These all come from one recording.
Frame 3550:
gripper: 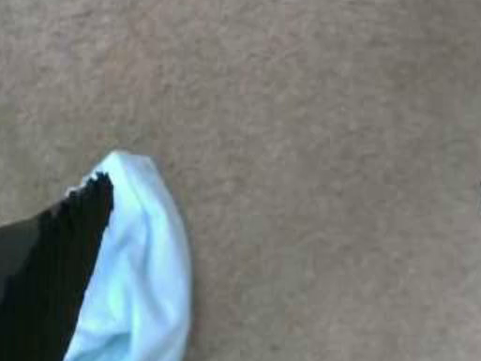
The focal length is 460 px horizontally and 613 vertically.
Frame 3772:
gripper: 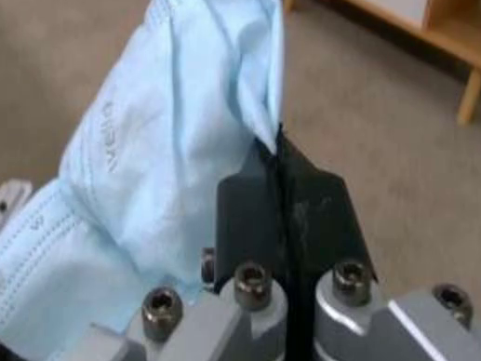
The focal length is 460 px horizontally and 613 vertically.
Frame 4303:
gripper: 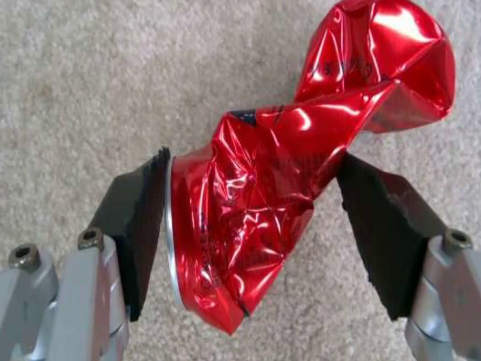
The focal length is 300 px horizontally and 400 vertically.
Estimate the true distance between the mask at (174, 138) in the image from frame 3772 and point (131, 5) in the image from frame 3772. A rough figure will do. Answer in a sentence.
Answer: A straight line from the mask at (174, 138) in the image from frame 3772 to point (131, 5) in the image from frame 3772 would be 170 cm long.
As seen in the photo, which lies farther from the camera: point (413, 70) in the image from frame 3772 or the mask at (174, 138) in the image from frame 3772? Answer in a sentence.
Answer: Between point (413, 70) in the image from frame 3772 and the mask at (174, 138) in the image from frame 3772, the greater distance from the camera belongs to point (413, 70) in the image from frame 3772.
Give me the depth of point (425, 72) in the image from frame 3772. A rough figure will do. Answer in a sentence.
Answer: Seen from the camera, point (425, 72) in the image from frame 3772 lies at a depth of 146 cm.
